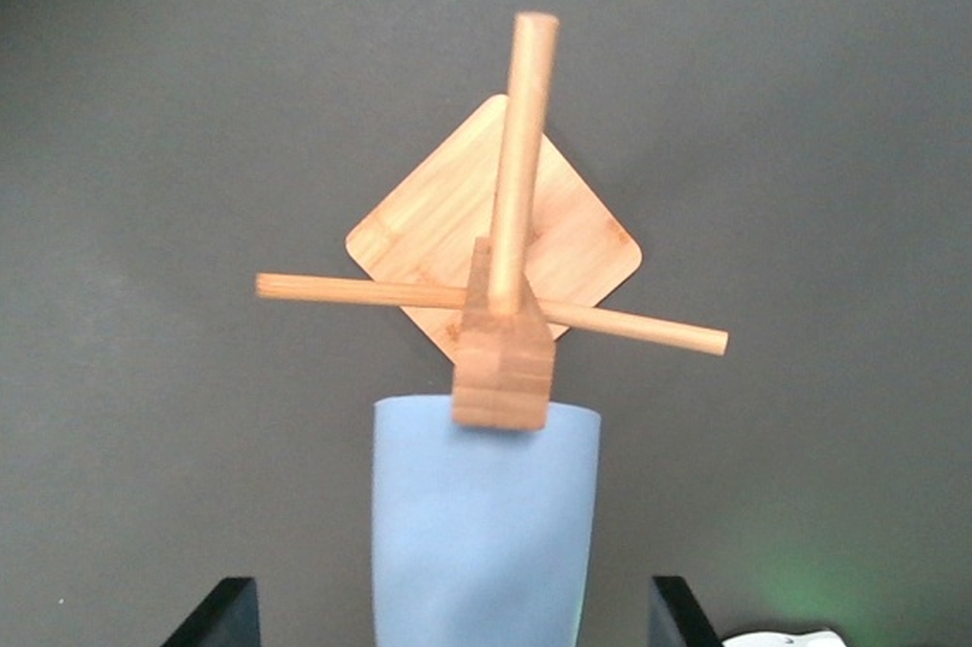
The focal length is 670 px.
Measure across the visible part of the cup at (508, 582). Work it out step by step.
Actual span ~ 6.7 cm
Edges: (373, 574), (584, 587)
Span in pixels = sqrt((584 - 373)**2 + (587 - 574)**2) = 211 px
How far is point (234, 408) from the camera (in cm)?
52.9
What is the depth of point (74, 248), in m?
0.496
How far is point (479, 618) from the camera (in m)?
0.191
